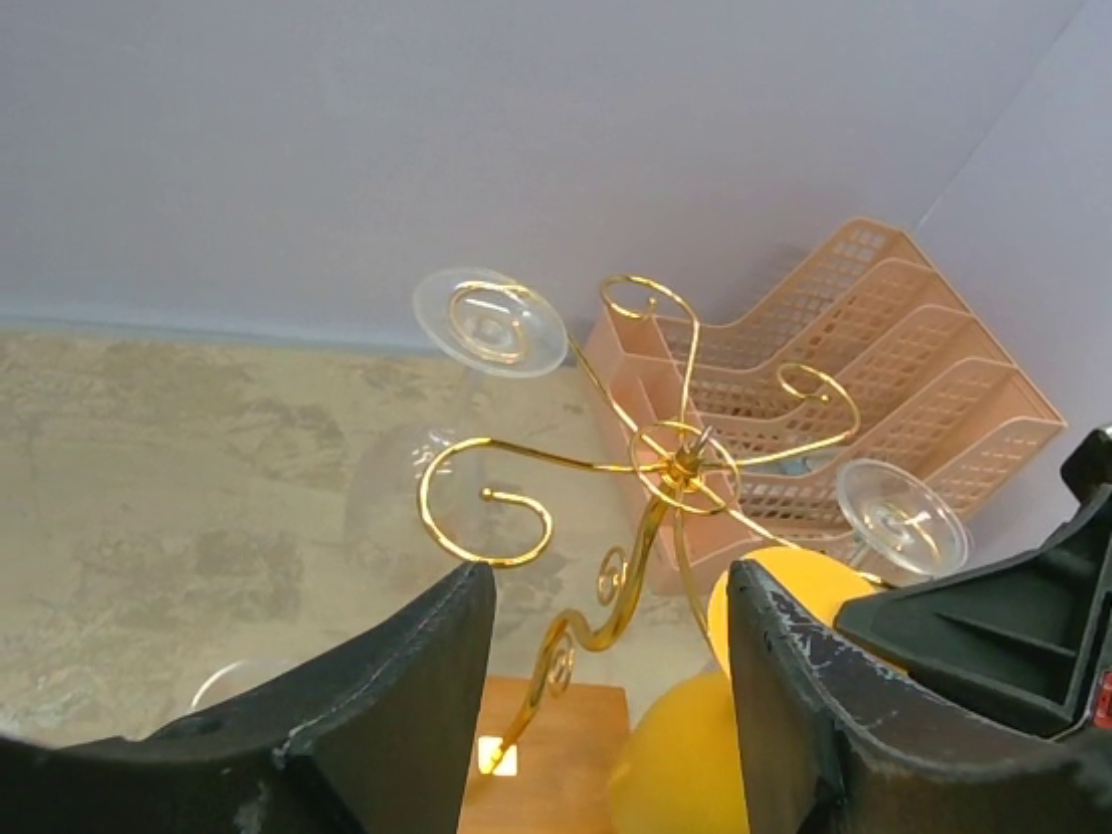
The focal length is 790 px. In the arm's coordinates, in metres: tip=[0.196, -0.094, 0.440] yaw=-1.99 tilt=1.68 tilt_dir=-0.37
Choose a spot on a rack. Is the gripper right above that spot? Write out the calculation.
Rack: at (674, 461)
Where the gripper would land: below the image
Offset right in the image ≈ 0.070 m
Offset up in the image ≈ 0.172 m
Image right, in the arm's axes = (cos(yaw), sin(yaw)) = (cos(-1.99), sin(-1.99)) = (-0.407, -0.913)
Image up, in the arm's axes = (-sin(yaw), cos(yaw)) = (0.913, -0.407)
Move = offset right * image right + offset up * image up = 0.070 * (-0.407, -0.913) + 0.172 * (0.913, -0.407) = (0.129, -0.134) m
Goal = tip + move = (0.196, -0.094) + (0.129, -0.134) = (0.325, -0.228) m
Length of the move = sqrt(0.129^2 + (-0.134)^2) = 0.186 m
Lined up (within 0.02 m)? 0.186 >= 0.02, so no
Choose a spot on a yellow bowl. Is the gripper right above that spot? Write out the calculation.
Yellow bowl: at (694, 780)
Where the gripper would land: below the image
Offset right in the image ≈ 0.093 m
Offset up in the image ≈ 0.042 m
Image right, in the arm's axes = (cos(yaw), sin(yaw)) = (cos(-1.99), sin(-1.99)) = (-0.407, -0.913)
Image up, in the arm's axes = (-sin(yaw), cos(yaw)) = (0.913, -0.407)
Move = offset right * image right + offset up * image up = 0.093 * (-0.407, -0.913) + 0.042 * (0.913, -0.407) = (0.000, -0.102) m
Goal = tip + move = (0.196, -0.094) + (0.000, -0.102) = (0.196, -0.196) m
Length of the move = sqrt(0.000^2 + (-0.102)^2) = 0.102 m
Lined up (within 0.02 m)? 0.102 >= 0.02, so no
